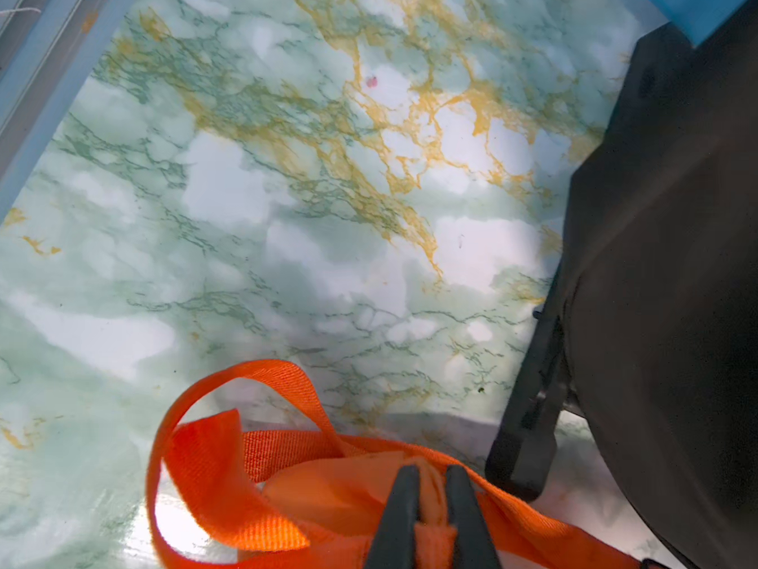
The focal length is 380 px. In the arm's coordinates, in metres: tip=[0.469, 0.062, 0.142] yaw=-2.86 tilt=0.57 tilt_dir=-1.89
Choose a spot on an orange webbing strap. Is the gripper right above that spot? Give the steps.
Orange webbing strap: at (274, 376)
Going straight down, the gripper lands at: (346, 367)
Error right in the picture ≈ -0.038 m
Error up in the picture ≈ 0.001 m
Picture right, in the arm's axes = (cos(yaw), sin(yaw)) = (cos(-2.86), sin(-2.86)) = (-0.961, -0.278)
Picture up, in the arm's axes = (-sin(yaw), cos(yaw)) = (0.278, -0.961)
Move = error right × picture right + error up × picture up = -0.038 × (-0.961, -0.278) + 0.001 × (0.278, -0.961) = (0.037, 0.010) m
New position = tip + move = (0.469, 0.062) + (0.037, 0.010) = (0.506, 0.072) m
Distance to move = √(0.037² + 0.010²) = 0.038 m
Lined up (within 0.02 m)? 0.038 ≥ 0.02, so no
